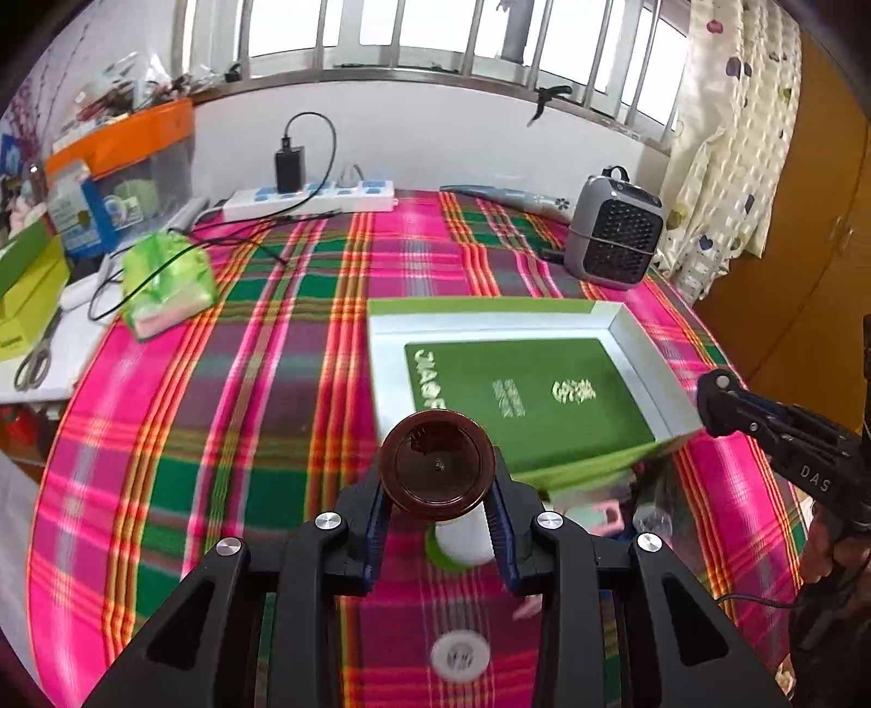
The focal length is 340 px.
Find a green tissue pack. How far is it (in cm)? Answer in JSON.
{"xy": [177, 293], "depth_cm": 22.4}
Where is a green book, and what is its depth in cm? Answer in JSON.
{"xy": [554, 402], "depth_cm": 24.0}
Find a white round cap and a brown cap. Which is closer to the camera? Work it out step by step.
White round cap: pixel (461, 654), depth ≈ 11.3 cm
Brown cap: pixel (436, 461), depth ≈ 9.2 cm
Comparison: 9.2 < 11.3
Answer: brown cap
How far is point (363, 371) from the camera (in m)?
0.238
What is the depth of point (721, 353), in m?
0.331
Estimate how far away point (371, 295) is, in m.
0.295
